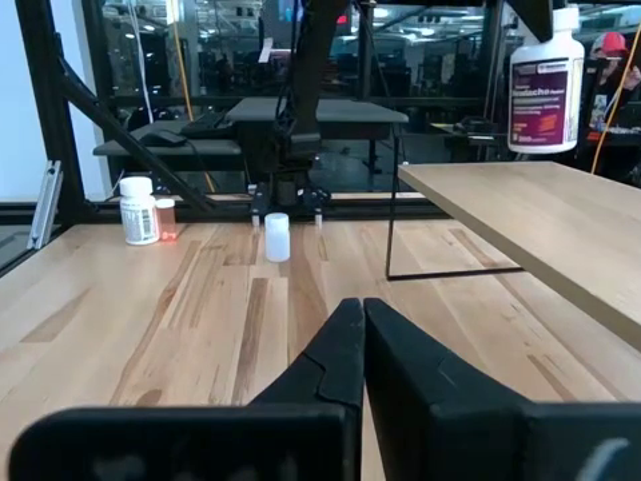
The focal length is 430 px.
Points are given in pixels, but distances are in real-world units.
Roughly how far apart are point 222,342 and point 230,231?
0.312 meters

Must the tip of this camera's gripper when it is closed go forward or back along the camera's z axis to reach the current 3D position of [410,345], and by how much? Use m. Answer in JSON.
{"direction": "back", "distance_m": 0.033}

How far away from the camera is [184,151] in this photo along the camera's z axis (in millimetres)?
1093

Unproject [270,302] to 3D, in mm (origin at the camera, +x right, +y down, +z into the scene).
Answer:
(-57, 71, 494)

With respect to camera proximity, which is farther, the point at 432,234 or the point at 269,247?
the point at 432,234

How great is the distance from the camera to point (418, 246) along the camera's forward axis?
0.654 m

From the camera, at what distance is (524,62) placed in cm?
42.8

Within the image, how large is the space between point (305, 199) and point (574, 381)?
0.499m

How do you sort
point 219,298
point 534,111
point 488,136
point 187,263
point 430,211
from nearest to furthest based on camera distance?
1. point 534,111
2. point 219,298
3. point 187,263
4. point 430,211
5. point 488,136

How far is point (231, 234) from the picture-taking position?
69.5cm

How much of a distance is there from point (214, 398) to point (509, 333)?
0.297m

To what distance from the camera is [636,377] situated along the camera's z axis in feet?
1.229

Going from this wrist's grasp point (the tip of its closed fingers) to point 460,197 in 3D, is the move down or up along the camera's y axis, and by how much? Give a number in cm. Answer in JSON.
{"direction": "up", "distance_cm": 5.5}

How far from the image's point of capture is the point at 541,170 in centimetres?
45.2

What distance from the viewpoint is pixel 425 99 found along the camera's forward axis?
346.7 cm

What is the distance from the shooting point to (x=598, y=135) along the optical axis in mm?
2393

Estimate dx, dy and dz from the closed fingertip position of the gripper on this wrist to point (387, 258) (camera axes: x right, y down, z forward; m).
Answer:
(0.077, 0.005, 0.458)

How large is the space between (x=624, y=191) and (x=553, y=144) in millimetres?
81

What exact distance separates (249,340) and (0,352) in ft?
0.755

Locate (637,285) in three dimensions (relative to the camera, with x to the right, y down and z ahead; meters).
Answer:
(0.158, 0.022, 0.211)

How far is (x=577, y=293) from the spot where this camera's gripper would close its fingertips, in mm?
156

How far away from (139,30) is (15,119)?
1.192 meters

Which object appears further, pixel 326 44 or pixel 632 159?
pixel 632 159

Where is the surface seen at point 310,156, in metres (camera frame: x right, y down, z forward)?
(-0.017, -0.141, 0.725)

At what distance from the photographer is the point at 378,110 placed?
1.312 m

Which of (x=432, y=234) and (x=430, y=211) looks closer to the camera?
(x=432, y=234)

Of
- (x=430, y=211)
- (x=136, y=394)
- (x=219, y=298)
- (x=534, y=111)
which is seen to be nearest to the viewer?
(x=136, y=394)
